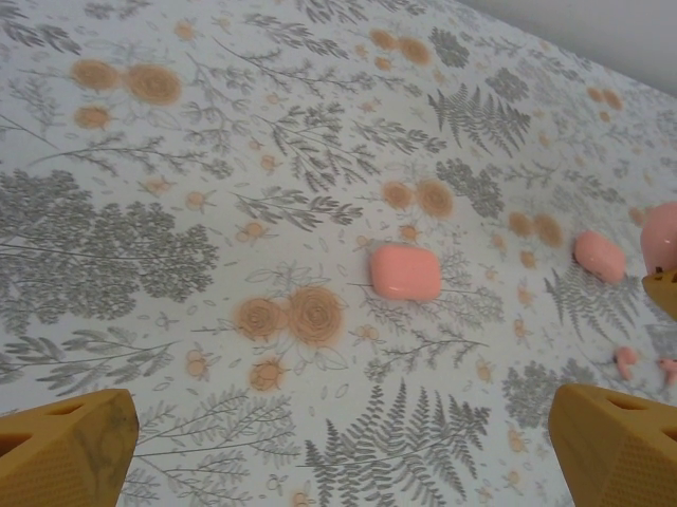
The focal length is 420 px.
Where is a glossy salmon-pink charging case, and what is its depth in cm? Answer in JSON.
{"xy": [405, 271], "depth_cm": 32.9}
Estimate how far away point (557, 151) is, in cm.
51.2
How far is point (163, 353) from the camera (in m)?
0.259
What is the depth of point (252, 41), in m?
0.383
